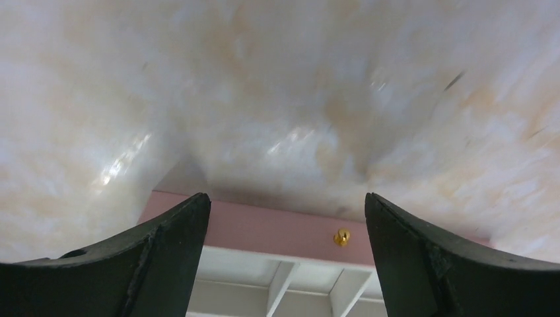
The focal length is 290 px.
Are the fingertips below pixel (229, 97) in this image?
Yes.
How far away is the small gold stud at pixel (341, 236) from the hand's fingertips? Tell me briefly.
Something like 1.9 inches.
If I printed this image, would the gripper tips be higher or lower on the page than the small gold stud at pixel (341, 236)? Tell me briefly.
The gripper tips are higher in the image.
